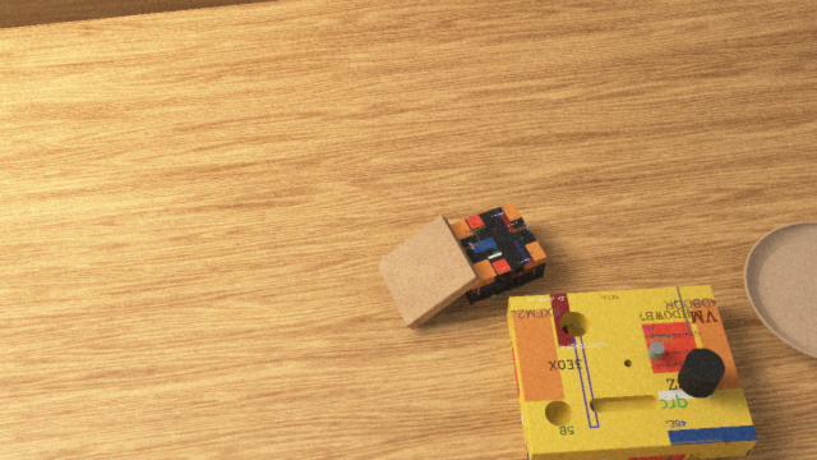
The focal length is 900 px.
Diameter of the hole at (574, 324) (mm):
24
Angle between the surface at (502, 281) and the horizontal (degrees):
90
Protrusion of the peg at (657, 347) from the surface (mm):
12
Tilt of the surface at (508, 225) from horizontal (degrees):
0
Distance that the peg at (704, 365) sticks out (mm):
26
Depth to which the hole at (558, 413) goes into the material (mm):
13
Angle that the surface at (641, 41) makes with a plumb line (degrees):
90
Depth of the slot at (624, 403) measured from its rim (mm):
8
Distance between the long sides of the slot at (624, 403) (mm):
12
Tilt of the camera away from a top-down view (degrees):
37
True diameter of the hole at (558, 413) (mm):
21
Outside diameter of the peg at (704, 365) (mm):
29
